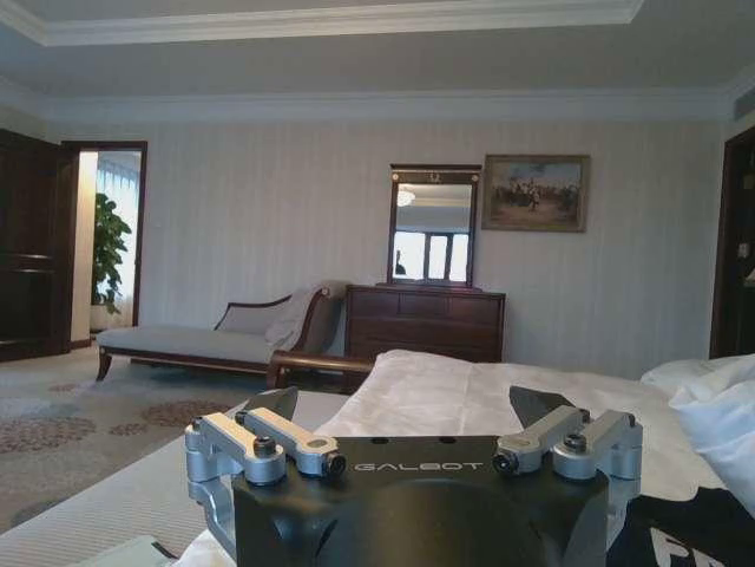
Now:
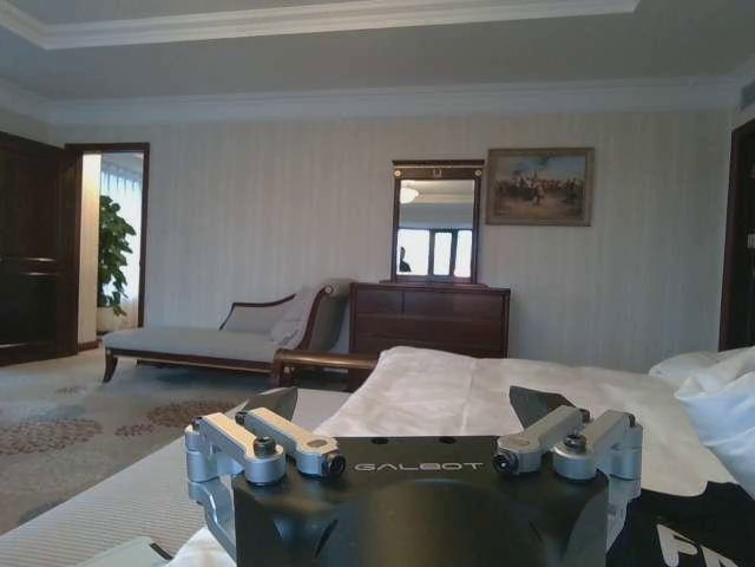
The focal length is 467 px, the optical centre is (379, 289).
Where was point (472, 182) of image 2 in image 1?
[469, 187]
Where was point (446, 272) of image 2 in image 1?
[441, 276]
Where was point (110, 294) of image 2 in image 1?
[104, 292]
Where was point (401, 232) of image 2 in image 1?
[398, 234]
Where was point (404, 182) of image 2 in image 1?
[401, 186]
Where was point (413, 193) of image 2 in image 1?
[410, 196]
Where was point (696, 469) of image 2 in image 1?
[688, 475]
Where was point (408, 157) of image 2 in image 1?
[406, 161]
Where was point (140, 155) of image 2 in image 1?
[138, 153]
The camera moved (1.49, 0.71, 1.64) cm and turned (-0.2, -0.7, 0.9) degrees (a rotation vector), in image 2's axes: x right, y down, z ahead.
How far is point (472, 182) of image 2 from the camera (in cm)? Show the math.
Same point in image 1: (469, 187)
Lens distortion: small
With the camera's turn undone = (469, 187) rotated by (0.2, 0.7, -0.9) degrees = (473, 184)
Shift in y = 184 - 182 = 2 px, too small to triangulate
Estimated depth ≈ 368.7 cm
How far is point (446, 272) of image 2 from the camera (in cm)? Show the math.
Same point in image 1: (441, 276)
Lens distortion: small
With the camera's turn undone = (441, 276) rotated by (0.2, 0.7, -0.9) degrees = (447, 273)
Shift in x = 447 - 446 = 1 px, too small to triangulate
Estimated depth ≈ 374.6 cm
